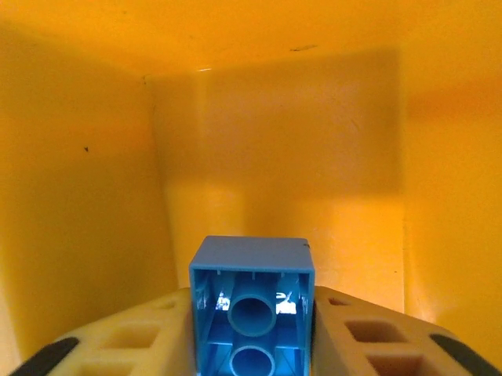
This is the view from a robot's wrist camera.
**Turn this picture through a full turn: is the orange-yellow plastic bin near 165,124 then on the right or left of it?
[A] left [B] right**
A

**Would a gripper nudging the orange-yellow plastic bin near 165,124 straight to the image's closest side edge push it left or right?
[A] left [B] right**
A

